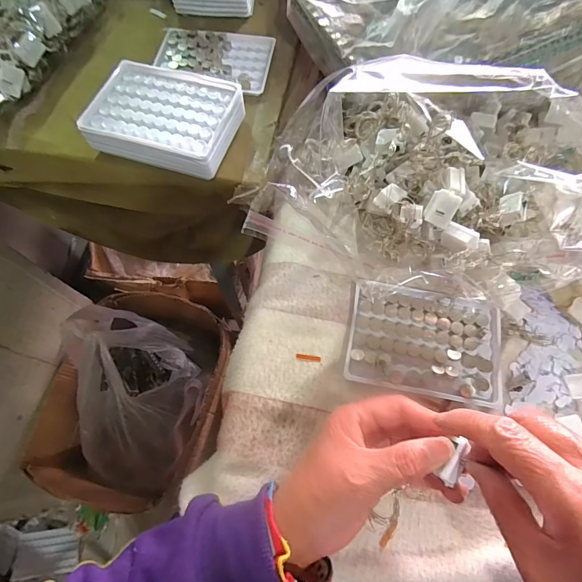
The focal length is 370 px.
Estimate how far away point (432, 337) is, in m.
0.312
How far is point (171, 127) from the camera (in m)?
0.339
